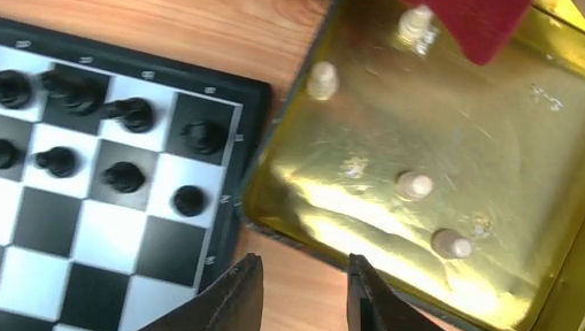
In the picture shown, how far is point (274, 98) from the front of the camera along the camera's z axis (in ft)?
0.88

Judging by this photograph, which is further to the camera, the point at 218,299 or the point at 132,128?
the point at 132,128

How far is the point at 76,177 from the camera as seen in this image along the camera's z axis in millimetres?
253

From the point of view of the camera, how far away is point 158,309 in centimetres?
24.8

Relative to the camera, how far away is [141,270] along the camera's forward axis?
0.819ft

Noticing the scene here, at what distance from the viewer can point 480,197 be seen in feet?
0.85

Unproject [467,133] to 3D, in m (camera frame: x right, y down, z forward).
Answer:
(0.094, -0.017, 0.262)

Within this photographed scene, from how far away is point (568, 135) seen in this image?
0.856 feet

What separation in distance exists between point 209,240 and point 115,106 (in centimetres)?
7.7

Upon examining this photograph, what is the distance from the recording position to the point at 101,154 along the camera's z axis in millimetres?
253

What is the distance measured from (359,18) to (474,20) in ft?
0.42

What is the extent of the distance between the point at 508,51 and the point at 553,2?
35 mm

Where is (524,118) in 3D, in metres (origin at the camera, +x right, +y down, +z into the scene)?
(0.126, -0.025, 0.262)

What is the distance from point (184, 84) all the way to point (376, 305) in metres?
0.18

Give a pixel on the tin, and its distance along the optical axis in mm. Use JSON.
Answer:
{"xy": [543, 124], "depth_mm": 262}

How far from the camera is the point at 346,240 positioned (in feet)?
0.86

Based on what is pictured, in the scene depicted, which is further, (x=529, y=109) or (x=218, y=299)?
(x=529, y=109)

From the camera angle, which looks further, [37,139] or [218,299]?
[37,139]
